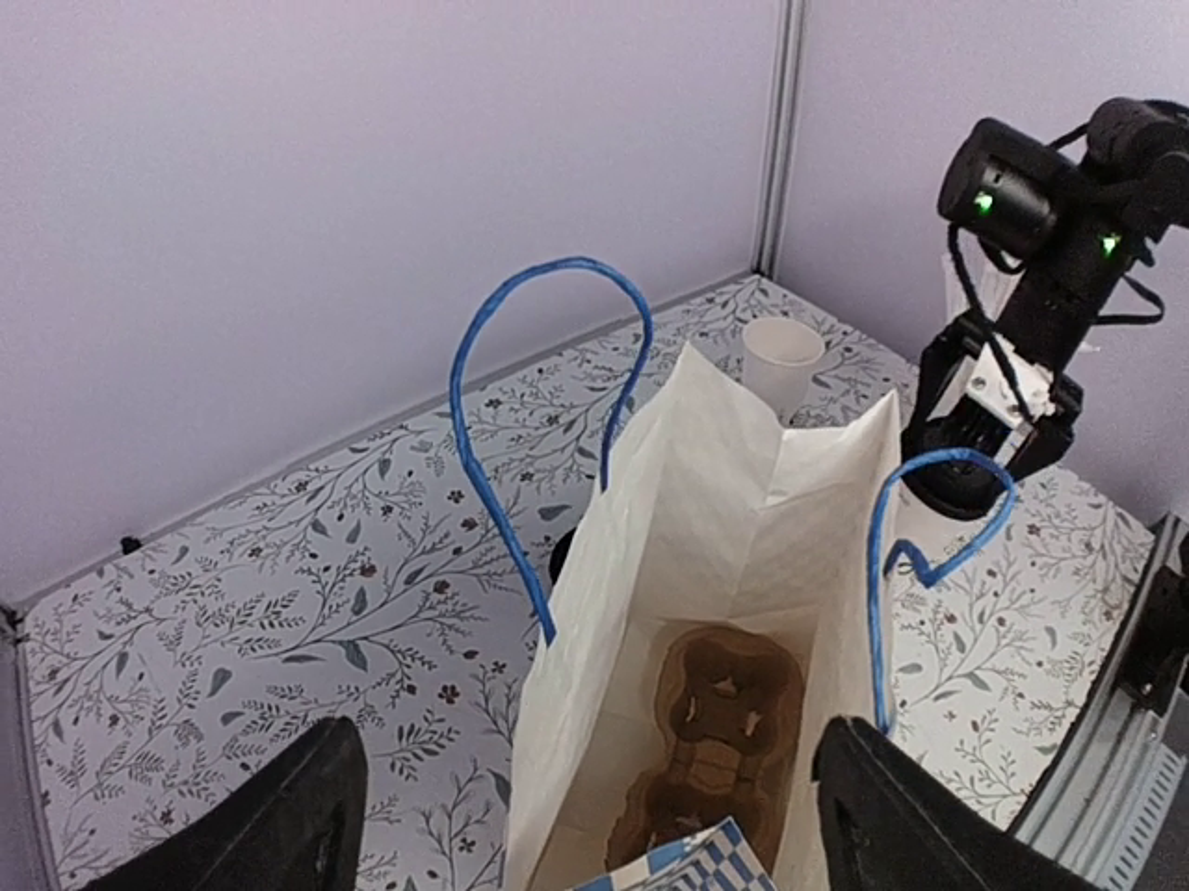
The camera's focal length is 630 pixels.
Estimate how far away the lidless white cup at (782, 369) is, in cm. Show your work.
Real size ≈ 7.1 cm
Edges: (745, 354), (809, 380)
Apparent size = √((809 − 745)² + (380 − 354)²) = 69 px
Distance = focal length × real size ÷ apparent size = 630 × 7.1 ÷ 69 = 64.8 cm
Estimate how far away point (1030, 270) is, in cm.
30.9
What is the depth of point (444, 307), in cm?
68.9
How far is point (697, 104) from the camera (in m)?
0.741
